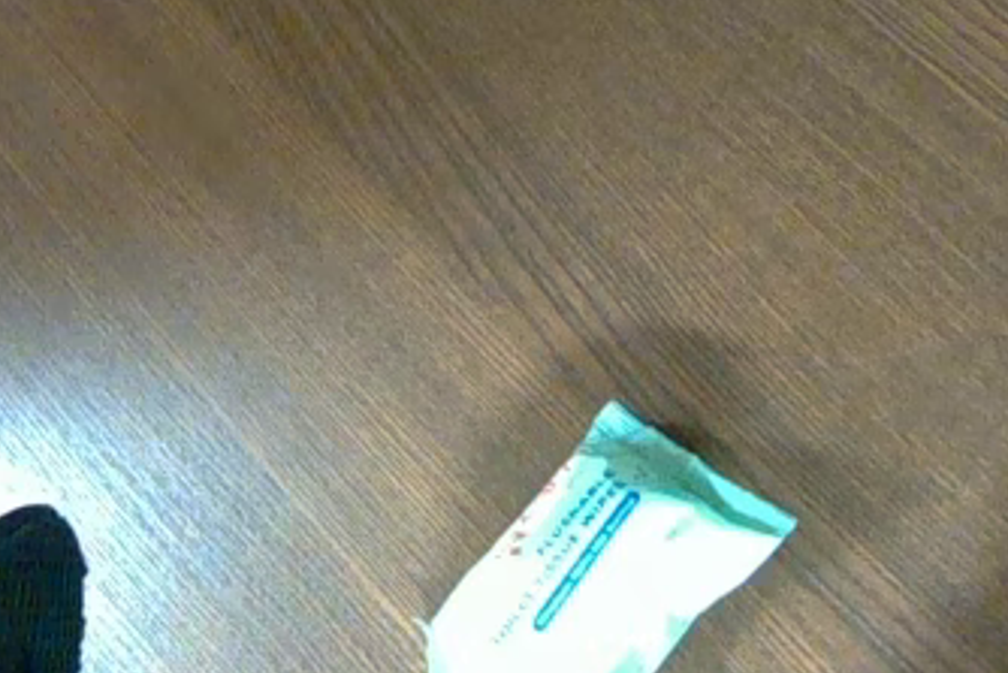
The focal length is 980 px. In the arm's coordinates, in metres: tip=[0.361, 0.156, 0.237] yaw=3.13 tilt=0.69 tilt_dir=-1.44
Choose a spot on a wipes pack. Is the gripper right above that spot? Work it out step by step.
Wipes pack: at (638, 538)
Going straight down, the gripper lands at: (700, 480)
Offset right in the image ≈ -0.018 m
Offset up in the image ≈ -0.016 m
Image right, in the arm's axes = (cos(yaw), sin(yaw)) = (cos(3.13), sin(3.13)) = (-1.000, 0.012)
Image up, in the arm's axes = (-sin(yaw), cos(yaw)) = (-0.012, -1.000)
Move = offset right * image right + offset up * image up = -0.018 * (-1.000, 0.012) + (-0.016) * (-0.012, -1.000) = (0.018, 0.016) m
Target = tip + move = (0.361, 0.156) + (0.018, 0.016) = (0.379, 0.172) m
Length of the move = sqrt(0.018^2 + 0.016^2) = 0.024 m
Lined up (within 0.02 m)? 0.024 >= 0.02, so no
